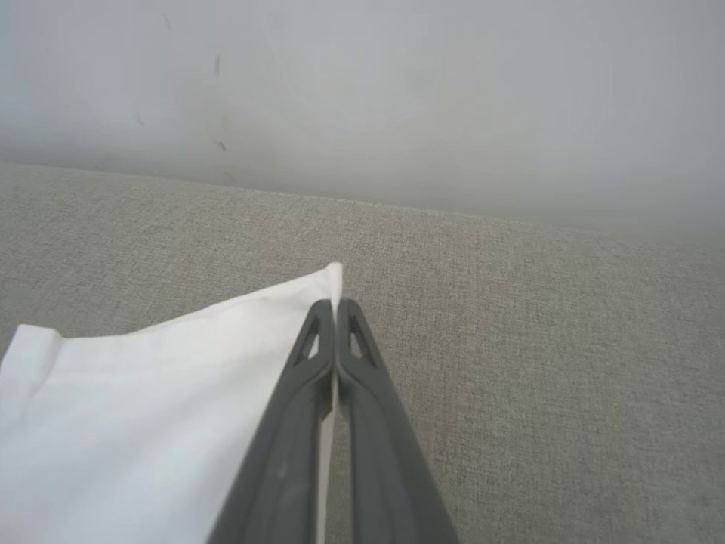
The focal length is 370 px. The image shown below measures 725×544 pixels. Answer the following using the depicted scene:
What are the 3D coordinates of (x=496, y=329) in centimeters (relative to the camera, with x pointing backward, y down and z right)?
(-19.0, 2.9, 6.7)

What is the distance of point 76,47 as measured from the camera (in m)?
0.321

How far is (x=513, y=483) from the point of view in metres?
0.148

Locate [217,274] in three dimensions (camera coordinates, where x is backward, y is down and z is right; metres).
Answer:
(-0.210, 0.001, -0.084)

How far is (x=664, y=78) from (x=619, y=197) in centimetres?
10.6

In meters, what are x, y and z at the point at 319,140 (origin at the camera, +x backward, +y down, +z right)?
(-0.349, -0.125, -0.042)

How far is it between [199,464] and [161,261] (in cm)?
12.3

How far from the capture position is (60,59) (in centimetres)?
33.7

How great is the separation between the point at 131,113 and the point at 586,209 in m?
0.462

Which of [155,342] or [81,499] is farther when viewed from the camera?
[155,342]

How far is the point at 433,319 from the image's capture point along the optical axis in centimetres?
19.3

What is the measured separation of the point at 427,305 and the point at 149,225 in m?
0.185

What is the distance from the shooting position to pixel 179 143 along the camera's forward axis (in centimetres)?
39.6

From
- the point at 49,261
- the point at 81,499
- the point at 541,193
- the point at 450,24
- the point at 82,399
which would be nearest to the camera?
the point at 81,499

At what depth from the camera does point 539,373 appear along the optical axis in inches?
6.91

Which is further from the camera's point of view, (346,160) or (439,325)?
(346,160)

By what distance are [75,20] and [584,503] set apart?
484 millimetres

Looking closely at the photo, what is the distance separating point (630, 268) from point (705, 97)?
13.6cm

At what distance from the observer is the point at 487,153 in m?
0.317

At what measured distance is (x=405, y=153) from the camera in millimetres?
338

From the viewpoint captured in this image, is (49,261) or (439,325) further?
(49,261)

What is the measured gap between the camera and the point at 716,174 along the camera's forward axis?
283mm

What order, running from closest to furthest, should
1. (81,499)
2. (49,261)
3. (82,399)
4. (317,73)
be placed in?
1. (81,499)
2. (82,399)
3. (49,261)
4. (317,73)
